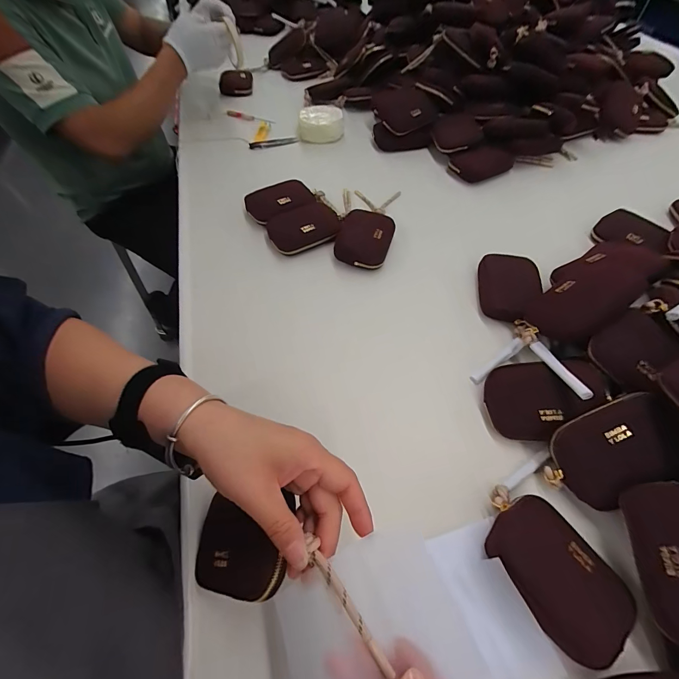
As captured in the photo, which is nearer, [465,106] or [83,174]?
[465,106]

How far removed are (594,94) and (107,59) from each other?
108.9cm

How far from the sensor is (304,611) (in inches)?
11.80

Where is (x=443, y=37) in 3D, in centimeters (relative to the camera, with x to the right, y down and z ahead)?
(22.9, -66.9, 75.7)

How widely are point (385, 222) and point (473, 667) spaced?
53.5 centimetres

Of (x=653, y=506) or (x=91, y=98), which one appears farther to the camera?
(x=91, y=98)

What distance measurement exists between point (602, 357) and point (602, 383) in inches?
1.15

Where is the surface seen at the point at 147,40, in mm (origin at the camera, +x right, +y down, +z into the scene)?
(-491, -764, 873)

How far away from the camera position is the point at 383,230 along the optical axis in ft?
1.792

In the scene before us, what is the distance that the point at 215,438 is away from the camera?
0.229m

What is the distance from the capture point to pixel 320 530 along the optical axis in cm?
24.0

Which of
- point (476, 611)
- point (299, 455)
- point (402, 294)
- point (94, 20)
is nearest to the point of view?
point (299, 455)

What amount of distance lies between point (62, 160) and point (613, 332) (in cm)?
108.1

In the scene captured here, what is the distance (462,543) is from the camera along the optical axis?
325 millimetres

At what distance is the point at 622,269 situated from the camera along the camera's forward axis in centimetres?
44.4

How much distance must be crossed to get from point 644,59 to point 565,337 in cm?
93.9

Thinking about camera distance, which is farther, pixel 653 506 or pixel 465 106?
pixel 465 106

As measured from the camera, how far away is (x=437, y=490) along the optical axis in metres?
0.361

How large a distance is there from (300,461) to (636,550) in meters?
0.302

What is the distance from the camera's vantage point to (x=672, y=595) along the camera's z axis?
270 mm

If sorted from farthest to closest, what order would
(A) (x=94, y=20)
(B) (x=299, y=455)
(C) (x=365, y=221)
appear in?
(A) (x=94, y=20), (C) (x=365, y=221), (B) (x=299, y=455)

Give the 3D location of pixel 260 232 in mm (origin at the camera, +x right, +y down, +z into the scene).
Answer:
(-137, -186, 591)

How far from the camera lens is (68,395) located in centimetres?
29.5
